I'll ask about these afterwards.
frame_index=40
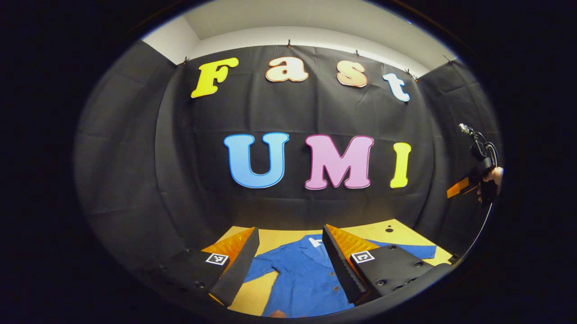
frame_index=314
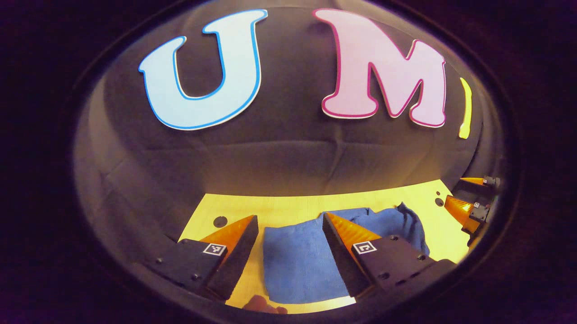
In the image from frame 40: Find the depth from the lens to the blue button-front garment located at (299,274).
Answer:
Estimated at 38.3 cm.
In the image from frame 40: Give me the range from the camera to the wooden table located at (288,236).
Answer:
I'd estimate 70.5 cm.
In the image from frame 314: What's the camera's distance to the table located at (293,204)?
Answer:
The depth is 47.1 cm.
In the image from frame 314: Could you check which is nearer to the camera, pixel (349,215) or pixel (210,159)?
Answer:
Closer: pixel (210,159)
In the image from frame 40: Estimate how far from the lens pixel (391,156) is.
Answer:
Looks like 69.1 cm.
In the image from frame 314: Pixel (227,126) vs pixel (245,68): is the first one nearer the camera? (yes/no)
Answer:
no
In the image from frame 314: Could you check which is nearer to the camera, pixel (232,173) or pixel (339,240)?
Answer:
That's pixel (339,240).
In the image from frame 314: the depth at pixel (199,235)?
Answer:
About 38.4 cm from the camera.
